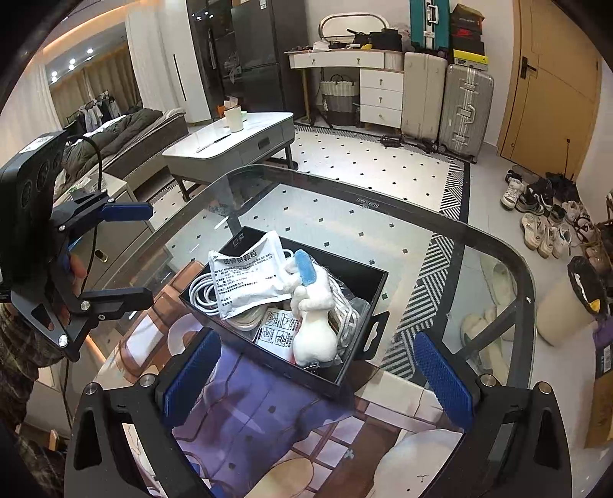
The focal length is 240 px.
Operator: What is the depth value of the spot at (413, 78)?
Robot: About 115.5 cm
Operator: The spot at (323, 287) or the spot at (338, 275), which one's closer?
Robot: The spot at (323, 287)
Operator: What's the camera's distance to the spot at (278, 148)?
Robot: About 111.6 cm
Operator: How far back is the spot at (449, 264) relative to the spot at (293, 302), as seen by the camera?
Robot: About 63.1 cm
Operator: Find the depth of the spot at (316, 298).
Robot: About 18.9 cm
